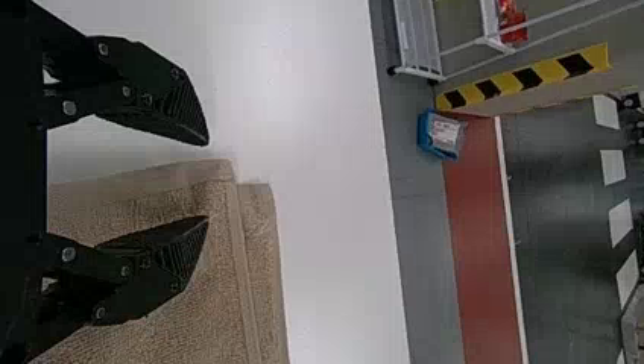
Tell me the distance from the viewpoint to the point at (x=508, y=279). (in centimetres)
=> roughly 243.6 centimetres
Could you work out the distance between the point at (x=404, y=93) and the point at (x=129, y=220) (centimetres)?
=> roughly 174.6 centimetres
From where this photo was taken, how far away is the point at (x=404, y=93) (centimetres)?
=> roughly 177.2 centimetres
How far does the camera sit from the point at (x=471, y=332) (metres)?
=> roughly 2.020 metres
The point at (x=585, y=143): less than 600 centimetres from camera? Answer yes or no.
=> yes
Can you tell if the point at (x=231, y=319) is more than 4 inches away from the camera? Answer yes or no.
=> yes
